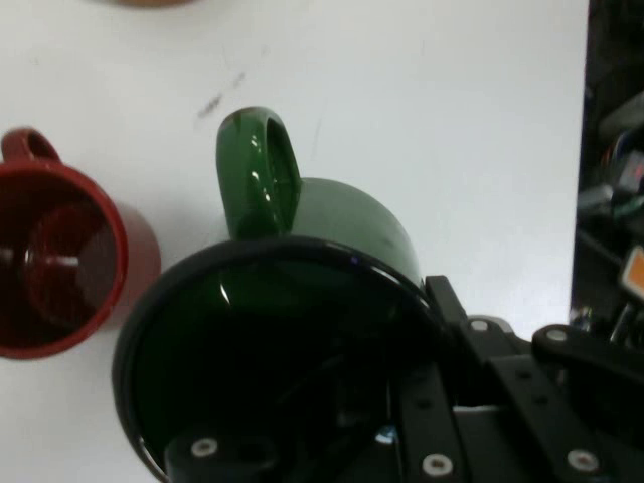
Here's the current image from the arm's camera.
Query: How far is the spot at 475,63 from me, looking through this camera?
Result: 40.4 centimetres.
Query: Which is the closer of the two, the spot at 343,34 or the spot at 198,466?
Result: The spot at 198,466.
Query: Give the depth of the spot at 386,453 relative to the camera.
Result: 11.0 centimetres.
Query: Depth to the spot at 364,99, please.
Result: 39.8 centimetres.
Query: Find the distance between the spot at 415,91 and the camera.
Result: 40.0 centimetres.
